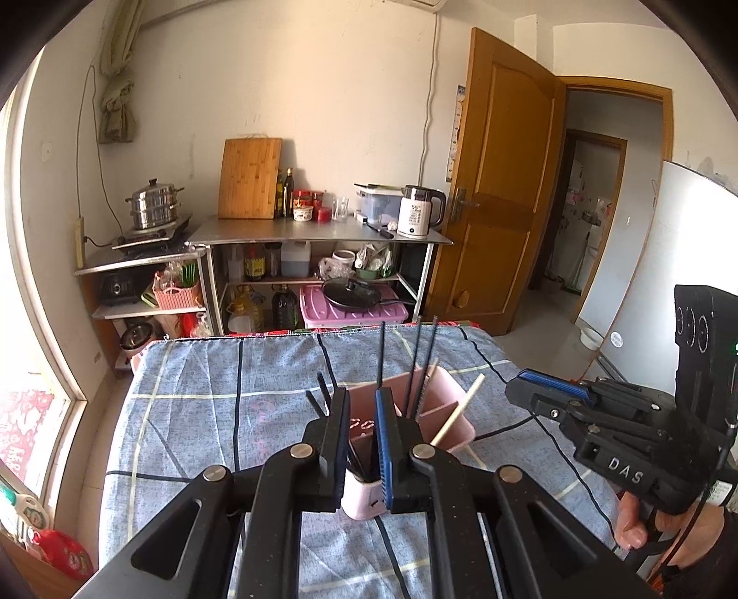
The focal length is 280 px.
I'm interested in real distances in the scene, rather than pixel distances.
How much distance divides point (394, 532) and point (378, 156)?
1642mm

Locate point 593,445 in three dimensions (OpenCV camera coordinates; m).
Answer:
(0.111, 0.060, 0.095)

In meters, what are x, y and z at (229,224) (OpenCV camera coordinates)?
(-0.663, -0.476, 1.204)

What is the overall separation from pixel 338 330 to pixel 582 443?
0.535 meters

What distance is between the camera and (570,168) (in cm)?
218.5

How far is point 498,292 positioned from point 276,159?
1.567m

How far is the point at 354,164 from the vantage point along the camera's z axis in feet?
4.584

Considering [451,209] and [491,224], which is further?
[491,224]

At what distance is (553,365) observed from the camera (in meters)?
1.753

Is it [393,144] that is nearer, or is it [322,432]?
[322,432]

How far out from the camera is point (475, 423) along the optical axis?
16.70 inches

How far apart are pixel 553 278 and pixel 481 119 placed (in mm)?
2620

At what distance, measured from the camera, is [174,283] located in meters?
1.039

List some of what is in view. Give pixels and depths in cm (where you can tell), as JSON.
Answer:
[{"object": "pale wooden chopstick", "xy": [461, 408]}, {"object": "wooden door", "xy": [503, 184], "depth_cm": 130.3}, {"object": "blue checked tablecloth", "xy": [208, 415], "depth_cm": 37.6}]

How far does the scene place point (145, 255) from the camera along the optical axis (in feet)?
2.963

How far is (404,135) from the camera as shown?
136.4 cm

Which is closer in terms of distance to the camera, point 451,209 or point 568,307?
point 451,209

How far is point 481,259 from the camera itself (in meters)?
1.547
